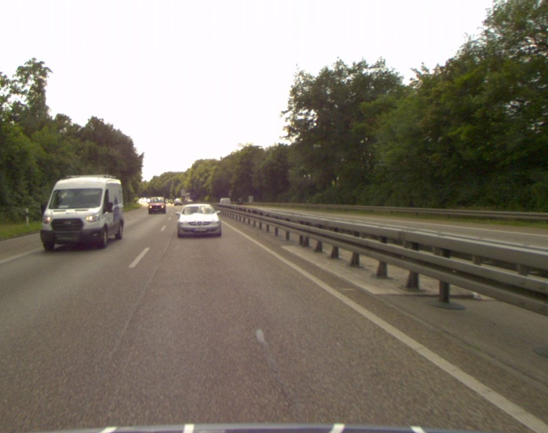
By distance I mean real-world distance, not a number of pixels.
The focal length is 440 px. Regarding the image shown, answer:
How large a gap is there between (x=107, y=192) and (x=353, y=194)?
139 feet

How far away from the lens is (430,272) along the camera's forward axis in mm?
11331

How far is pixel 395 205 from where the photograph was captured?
44.2 metres

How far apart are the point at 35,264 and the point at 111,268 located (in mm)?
2476

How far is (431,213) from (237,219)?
45.3ft

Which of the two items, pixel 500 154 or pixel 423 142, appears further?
pixel 423 142

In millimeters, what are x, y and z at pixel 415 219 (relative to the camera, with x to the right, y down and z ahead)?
(9726, 136, 34735)

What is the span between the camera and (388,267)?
7738 millimetres

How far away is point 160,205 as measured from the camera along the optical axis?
47.2 metres

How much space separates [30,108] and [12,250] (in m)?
36.1

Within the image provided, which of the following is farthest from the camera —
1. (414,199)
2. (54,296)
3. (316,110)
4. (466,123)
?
(316,110)

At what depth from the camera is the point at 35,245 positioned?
51.9 feet

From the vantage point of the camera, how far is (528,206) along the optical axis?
96.9 feet

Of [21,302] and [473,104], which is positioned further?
[473,104]

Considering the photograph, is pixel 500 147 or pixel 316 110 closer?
pixel 500 147

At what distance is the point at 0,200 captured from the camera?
79.5ft

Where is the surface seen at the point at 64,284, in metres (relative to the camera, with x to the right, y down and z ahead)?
(-4.24, 1.38, 8.31)

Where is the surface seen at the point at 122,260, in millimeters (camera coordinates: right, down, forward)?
(-4228, 1208, 11673)

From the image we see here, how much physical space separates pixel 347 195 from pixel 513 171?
85.7 ft

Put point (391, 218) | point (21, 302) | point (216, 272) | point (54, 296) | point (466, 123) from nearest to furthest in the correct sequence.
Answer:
1. point (21, 302)
2. point (54, 296)
3. point (216, 272)
4. point (466, 123)
5. point (391, 218)

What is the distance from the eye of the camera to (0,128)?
22.2 meters

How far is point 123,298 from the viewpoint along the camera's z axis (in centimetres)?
721

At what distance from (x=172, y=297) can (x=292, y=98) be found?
5528cm
